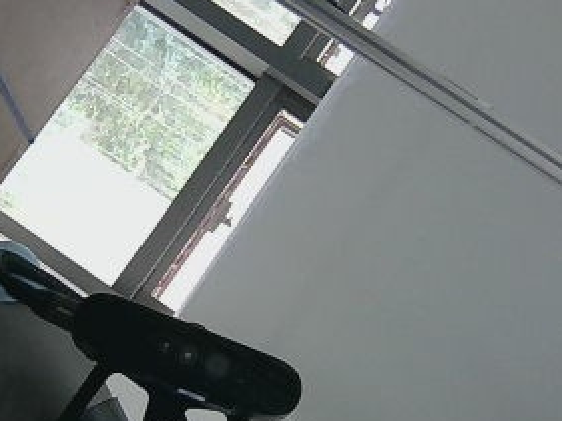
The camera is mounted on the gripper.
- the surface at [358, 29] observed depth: 1.33 m.
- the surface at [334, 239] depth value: 2.36 m.
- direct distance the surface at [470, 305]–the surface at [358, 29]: 1.18 m.
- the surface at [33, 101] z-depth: 1.19 m.
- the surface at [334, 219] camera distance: 2.37 m.
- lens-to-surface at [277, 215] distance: 2.36 m.
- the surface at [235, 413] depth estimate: 0.33 m.
